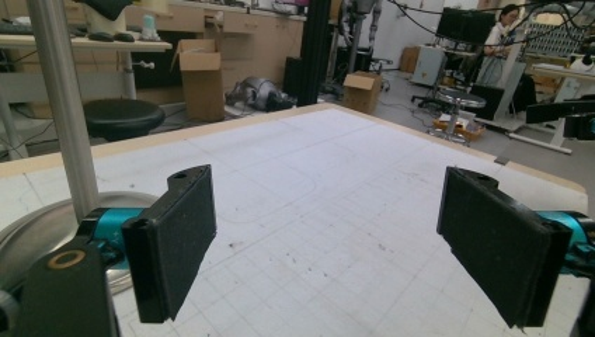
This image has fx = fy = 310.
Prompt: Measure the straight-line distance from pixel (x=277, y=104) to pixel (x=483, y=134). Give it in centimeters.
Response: ~204 cm.

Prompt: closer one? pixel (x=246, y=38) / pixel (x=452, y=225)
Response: Pixel (x=452, y=225).

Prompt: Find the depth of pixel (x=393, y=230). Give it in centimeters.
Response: ~33 cm.

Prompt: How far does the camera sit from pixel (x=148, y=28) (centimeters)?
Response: ~159 cm.

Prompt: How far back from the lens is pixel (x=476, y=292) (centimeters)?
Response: ~26 cm.

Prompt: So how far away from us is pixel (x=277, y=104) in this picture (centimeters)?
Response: ~260 cm.

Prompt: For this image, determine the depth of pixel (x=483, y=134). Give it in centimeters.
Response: ~297 cm.

